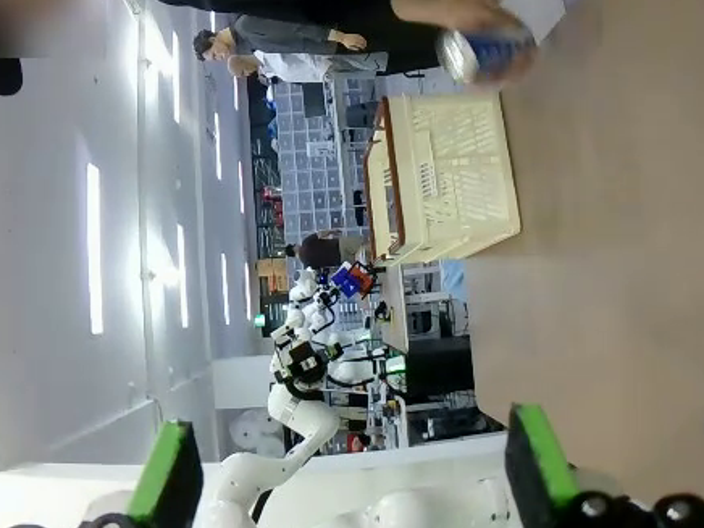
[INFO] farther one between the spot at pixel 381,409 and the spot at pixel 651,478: spot at pixel 381,409
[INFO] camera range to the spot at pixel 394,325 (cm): 338.2
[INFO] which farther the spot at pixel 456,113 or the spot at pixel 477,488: spot at pixel 477,488
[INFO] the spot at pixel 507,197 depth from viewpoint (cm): 91.2
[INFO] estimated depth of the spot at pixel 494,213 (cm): 91.0
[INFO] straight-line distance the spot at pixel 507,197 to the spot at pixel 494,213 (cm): 3.5
